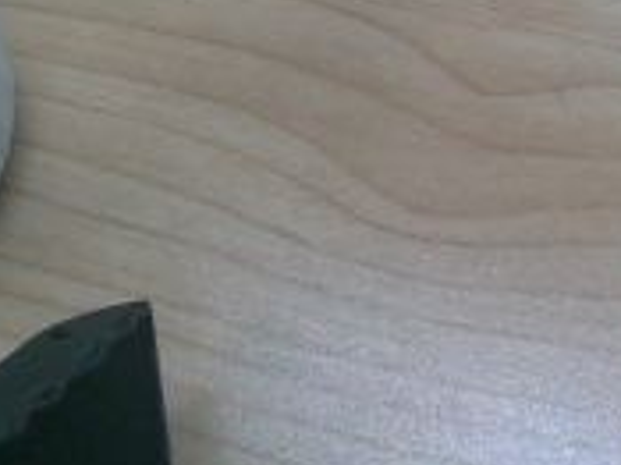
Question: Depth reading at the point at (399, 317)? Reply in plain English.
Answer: 10.7 cm, roughly.

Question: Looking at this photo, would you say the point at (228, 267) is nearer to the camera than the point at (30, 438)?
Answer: No

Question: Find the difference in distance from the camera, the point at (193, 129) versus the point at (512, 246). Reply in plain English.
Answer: Around 2.0 cm deeper.

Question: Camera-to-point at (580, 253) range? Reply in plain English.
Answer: The point at (580, 253) sits about 10.8 cm away.

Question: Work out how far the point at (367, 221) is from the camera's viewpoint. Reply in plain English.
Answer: 11.6 cm, roughly.

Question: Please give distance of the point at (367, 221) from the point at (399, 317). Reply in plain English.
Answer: It's about 1.7 cm.

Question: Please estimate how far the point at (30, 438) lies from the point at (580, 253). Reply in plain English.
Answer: About 7.5 cm, straight-line.

